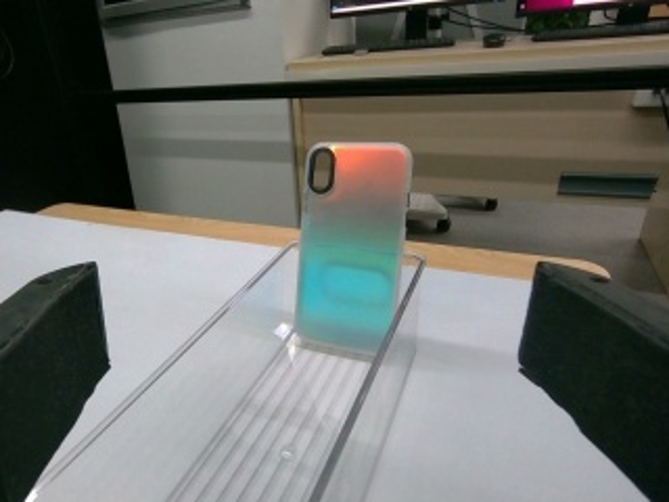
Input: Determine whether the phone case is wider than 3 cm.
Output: Yes
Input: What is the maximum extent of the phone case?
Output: 14.7 cm
